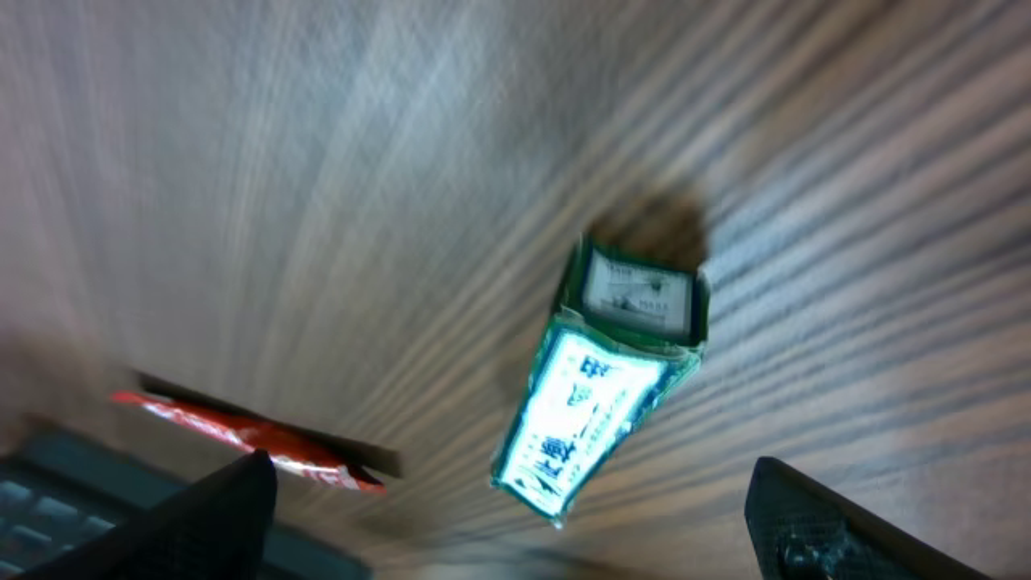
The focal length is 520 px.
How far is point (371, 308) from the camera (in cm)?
17.3
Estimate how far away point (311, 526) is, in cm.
40.6
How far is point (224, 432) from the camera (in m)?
0.276
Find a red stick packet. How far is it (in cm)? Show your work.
Pixel: (302, 458)
Edge pixels: (155, 396), (382, 489)
Apparent size = √((382 - 155)² + (489 - 396)²) = 245 px
True size ≈ 13.2 cm
Distance from the camera = focal length × true size / apparent size = 520 × 13.2 / 245 = 28.0 cm
